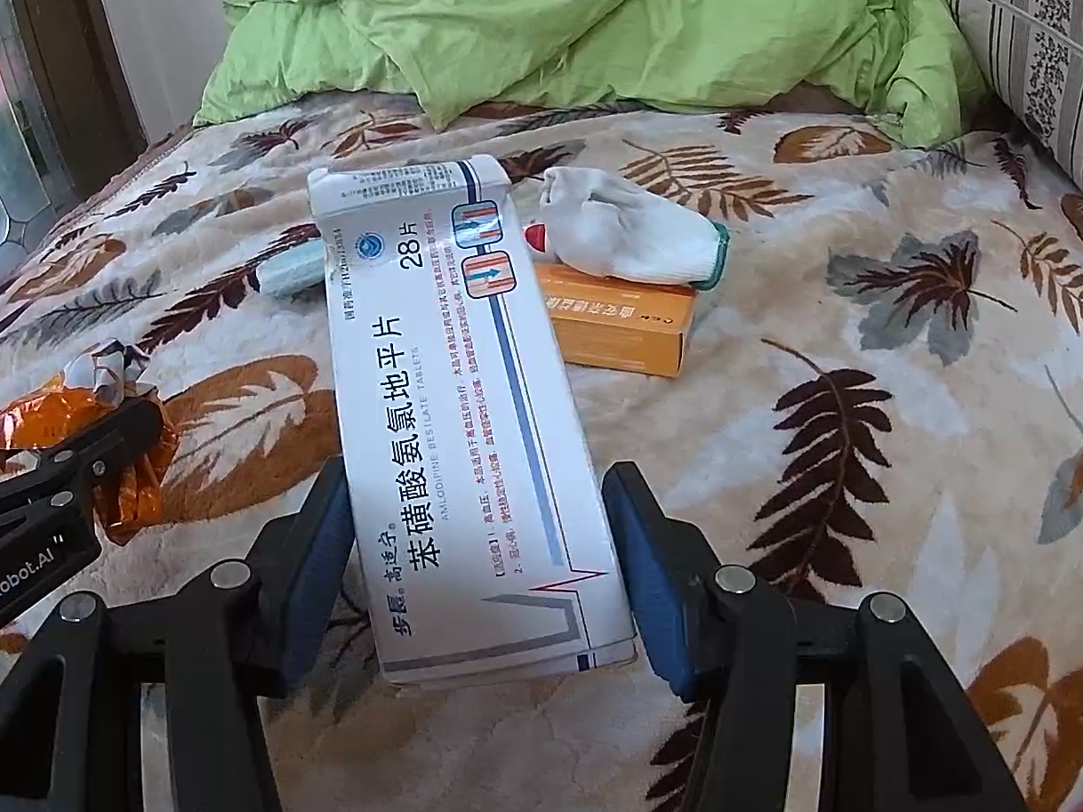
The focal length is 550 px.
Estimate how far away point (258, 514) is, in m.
0.207
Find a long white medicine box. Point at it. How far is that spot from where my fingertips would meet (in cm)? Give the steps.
Where the fingertips would meet: at (483, 476), depth: about 12.9 cm
Long white medicine box: at (461, 406), depth: about 11.3 cm
Ahead = object depth - fingertip depth = 11.3 - 12.9 = -1.6 cm
Right of the fingertips: about -0.5 cm
Down from the fingertips: about -2.0 cm
Distance = sqrt(ahead^2 + right^2 + down^2) = sqrt((-1.6)^2 + (-0.5)^2 + (-2.0)^2) = 2.6 cm
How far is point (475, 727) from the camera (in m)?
0.134
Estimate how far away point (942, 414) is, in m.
0.184
